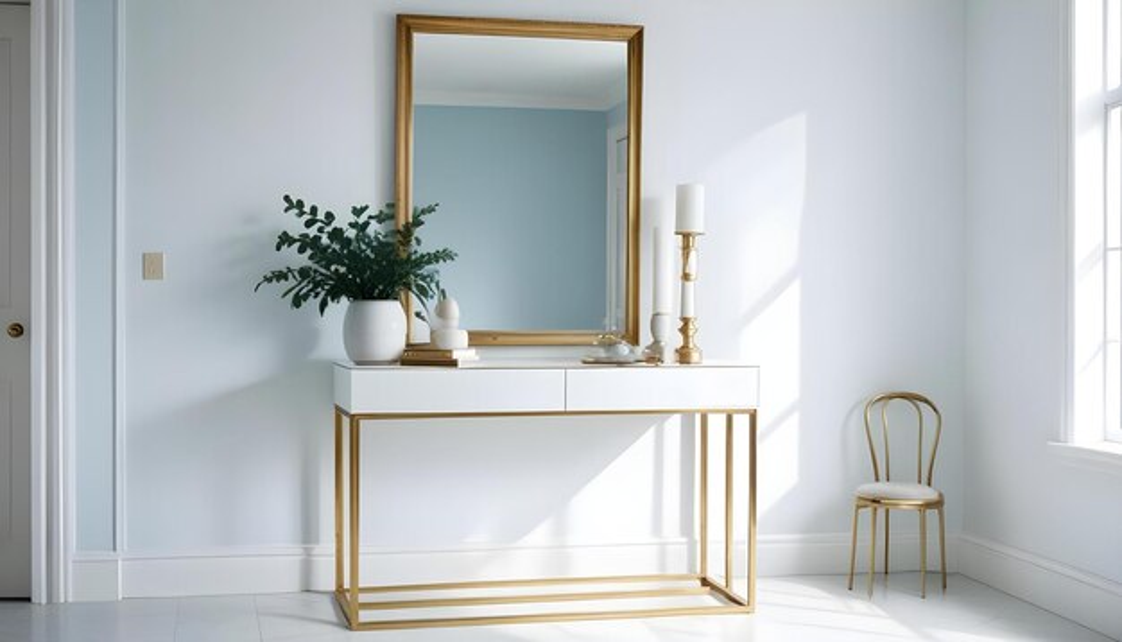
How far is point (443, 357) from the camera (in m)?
4.105
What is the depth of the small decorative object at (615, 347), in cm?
423.0
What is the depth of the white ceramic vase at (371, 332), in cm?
417.6
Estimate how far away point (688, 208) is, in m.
4.473
